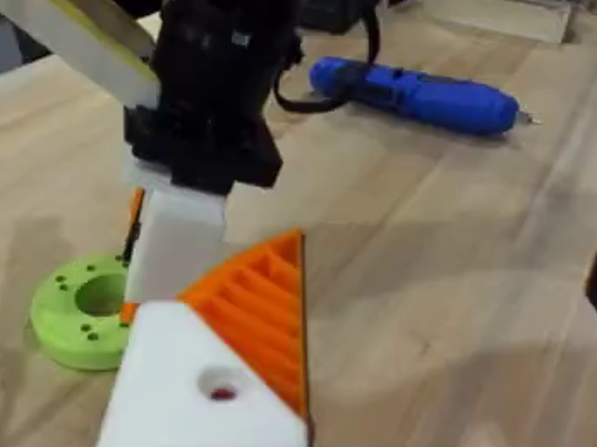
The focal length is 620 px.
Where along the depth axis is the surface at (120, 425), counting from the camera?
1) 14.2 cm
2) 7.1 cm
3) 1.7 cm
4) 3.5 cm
1
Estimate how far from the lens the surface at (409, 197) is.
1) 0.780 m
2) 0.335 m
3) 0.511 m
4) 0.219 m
3
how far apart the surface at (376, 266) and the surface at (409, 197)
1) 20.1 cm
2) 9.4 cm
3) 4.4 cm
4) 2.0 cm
2
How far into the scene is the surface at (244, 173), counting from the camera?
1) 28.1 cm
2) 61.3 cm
1
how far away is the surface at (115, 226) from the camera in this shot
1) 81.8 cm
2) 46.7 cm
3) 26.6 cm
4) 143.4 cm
2
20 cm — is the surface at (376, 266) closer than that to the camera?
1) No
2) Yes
1
